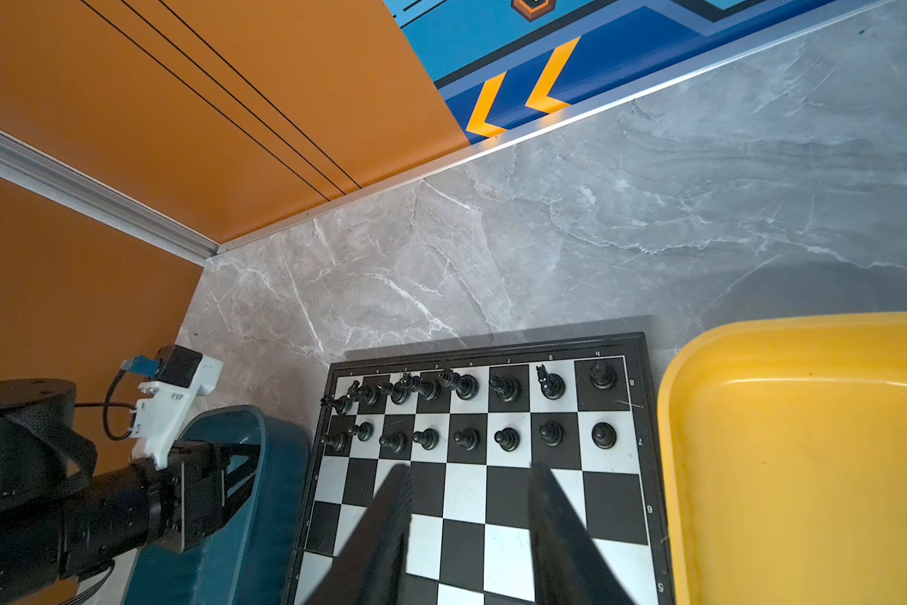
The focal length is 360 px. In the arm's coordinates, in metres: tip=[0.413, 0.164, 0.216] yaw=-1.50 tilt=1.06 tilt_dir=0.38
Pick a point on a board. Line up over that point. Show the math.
Board: pixel (470, 557)
Spot straight below the gripper: (597, 486)
Offset right in the image ≈ -0.094 m
Offset up in the image ≈ -0.039 m
Image right, in the arm's axes = (cos(yaw), sin(yaw)) = (cos(-1.50), sin(-1.50)) = (0.071, -0.997)
Image up, in the arm's axes = (-sin(yaw), cos(yaw)) = (0.997, 0.071)
Move = offset right · image right + offset up · image up = -0.094 · (0.071, -0.997) + (-0.039) · (0.997, 0.071) = (-0.046, 0.091) m
Goal = tip + move = (0.413, 0.164) + (-0.046, 0.091) = (0.367, 0.255) m
Length of the move = √((-0.046)² + 0.091²) = 0.102 m
Lined up before moving (within 0.02 m)? 0.102 ≥ 0.02, so no
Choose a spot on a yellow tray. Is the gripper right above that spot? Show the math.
Yellow tray: pixel (823, 420)
Spot straight below the gripper: (597, 486)
Offset right in the image ≈ 0.130 m
Offset up in the image ≈ 0.030 m
Image right, in the arm's axes = (cos(yaw), sin(yaw)) = (cos(-1.50), sin(-1.50)) = (0.071, -0.997)
Image up, in the arm's axes = (-sin(yaw), cos(yaw)) = (0.997, 0.071)
Move = offset right · image right + offset up · image up = 0.130 · (0.071, -0.997) + 0.030 · (0.997, 0.071) = (0.039, -0.127) m
Goal = tip + move = (0.413, 0.164) + (0.039, -0.127) = (0.452, 0.037) m
Length of the move = √(0.039² + (-0.127)²) = 0.133 m
Lined up (within 0.02 m)? 0.133 ≥ 0.02, so no
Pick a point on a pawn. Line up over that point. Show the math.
Pawn: pixel (424, 438)
Spot straight below the gripper: (597, 486)
Offset right in the image ≈ -0.128 m
Offset up in the image ≈ 0.034 m
Image right, in the arm's axes = (cos(yaw), sin(yaw)) = (cos(-1.50), sin(-1.50)) = (0.071, -0.997)
Image up, in the arm's axes = (-sin(yaw), cos(yaw)) = (0.997, 0.071)
Move = offset right · image right + offset up · image up = -0.128 · (0.071, -0.997) + 0.034 · (0.997, 0.071) = (0.025, 0.130) m
Goal = tip + move = (0.413, 0.164) + (0.025, 0.130) = (0.438, 0.294) m
Length of the move = √(0.025² + 0.130²) = 0.132 m
Lined up before moving (within 0.02 m)? 0.132 ≥ 0.02, so no
